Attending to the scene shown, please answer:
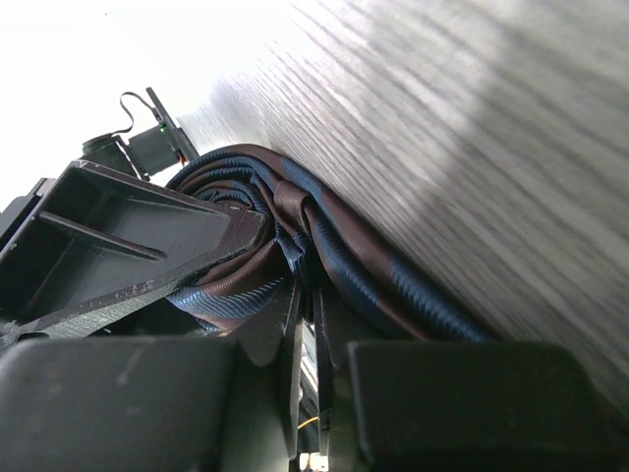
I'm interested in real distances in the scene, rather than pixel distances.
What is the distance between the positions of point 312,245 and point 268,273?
20 mm

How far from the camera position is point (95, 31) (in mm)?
726

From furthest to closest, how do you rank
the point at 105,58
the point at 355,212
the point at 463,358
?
the point at 105,58
the point at 355,212
the point at 463,358

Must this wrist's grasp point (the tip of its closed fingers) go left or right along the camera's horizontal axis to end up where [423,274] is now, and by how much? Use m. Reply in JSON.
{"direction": "right", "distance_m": 0.026}

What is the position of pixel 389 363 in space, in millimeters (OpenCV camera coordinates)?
(7, 12, 35)

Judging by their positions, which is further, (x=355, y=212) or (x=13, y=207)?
(x=13, y=207)

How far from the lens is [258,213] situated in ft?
0.428

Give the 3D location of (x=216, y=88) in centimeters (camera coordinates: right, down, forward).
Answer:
(-4.4, -6.6, 17.2)

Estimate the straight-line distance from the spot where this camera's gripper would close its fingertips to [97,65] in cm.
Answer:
83.0

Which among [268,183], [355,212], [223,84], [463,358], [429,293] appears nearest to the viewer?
[463,358]

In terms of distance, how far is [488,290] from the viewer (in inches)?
2.51

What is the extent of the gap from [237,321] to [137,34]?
1.152 ft

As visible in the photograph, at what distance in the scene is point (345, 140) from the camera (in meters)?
0.083

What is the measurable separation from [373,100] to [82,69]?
89.2 centimetres

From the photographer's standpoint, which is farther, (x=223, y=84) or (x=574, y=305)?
(x=223, y=84)

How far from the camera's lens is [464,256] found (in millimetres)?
65

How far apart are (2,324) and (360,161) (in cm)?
12.5

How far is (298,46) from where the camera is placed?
3.13 inches

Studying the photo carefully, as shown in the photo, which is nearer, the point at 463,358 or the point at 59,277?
the point at 463,358

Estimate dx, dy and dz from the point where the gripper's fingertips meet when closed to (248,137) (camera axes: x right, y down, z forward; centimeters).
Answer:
(-2.6, -6.0, 1.6)

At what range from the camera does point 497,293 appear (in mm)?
62

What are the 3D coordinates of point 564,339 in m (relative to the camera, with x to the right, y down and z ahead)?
(0.035, 0.015, 0.053)

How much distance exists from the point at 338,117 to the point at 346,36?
0.019 metres

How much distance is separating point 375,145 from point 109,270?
109 millimetres

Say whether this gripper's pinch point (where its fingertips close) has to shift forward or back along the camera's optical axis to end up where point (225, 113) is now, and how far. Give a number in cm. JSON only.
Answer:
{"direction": "forward", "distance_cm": 3.3}

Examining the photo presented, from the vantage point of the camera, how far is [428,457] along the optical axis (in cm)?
2.9

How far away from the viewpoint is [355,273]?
9.5cm
